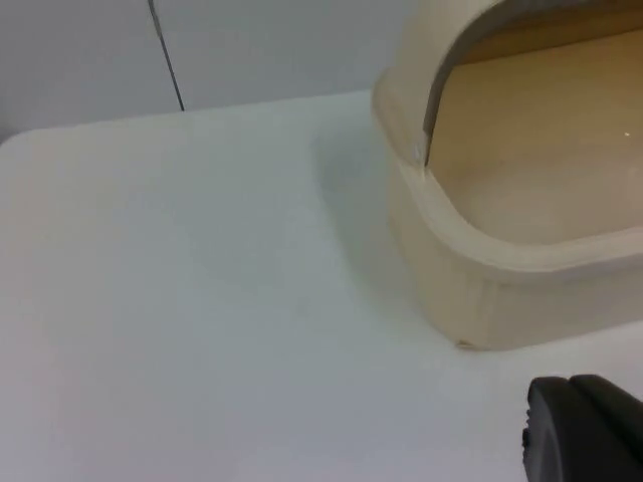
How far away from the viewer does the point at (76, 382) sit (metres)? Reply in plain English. 0.501 meters, roughly.
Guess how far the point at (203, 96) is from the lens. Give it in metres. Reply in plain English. Somewhere near 0.713 meters.
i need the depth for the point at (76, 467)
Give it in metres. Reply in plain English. 0.455 meters, roughly.
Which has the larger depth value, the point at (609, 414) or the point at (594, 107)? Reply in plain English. Looks like the point at (594, 107).
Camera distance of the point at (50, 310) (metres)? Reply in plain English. 0.548 meters from the camera.
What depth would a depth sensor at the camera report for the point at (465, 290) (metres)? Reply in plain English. It's roughly 0.447 meters from the lens.
